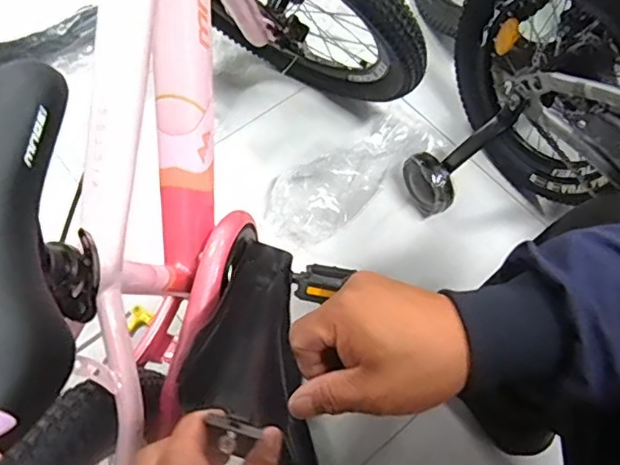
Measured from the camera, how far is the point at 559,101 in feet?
2.53

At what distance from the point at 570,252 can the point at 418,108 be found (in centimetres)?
75.4

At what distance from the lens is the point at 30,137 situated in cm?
31.5

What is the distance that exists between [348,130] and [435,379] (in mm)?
745

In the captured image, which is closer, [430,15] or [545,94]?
[545,94]

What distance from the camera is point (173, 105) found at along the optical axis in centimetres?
53.3

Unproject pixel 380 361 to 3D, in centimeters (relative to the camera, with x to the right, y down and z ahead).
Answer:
(4.1, 7.5, 32.2)

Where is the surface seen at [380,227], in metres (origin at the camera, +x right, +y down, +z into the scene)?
(0.122, -0.008, 0.959)

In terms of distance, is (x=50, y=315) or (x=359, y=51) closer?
(x=50, y=315)

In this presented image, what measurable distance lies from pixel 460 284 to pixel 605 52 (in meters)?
0.42

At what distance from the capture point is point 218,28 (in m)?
1.04

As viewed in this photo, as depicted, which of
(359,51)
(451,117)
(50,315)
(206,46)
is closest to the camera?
(50,315)

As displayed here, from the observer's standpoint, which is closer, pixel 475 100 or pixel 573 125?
pixel 573 125

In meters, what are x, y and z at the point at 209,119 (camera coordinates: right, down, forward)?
(-0.100, -0.112, 0.548)

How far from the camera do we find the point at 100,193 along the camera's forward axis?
1.417 feet

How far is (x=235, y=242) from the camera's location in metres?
0.63

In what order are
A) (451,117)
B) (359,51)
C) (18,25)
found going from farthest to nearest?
(18,25)
(451,117)
(359,51)

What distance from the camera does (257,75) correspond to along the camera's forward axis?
1.11 meters

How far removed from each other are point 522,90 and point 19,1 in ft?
3.43

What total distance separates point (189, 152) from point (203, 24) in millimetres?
122

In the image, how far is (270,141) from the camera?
1.02 m

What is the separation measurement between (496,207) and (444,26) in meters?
0.39

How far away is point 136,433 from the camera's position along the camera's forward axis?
438mm
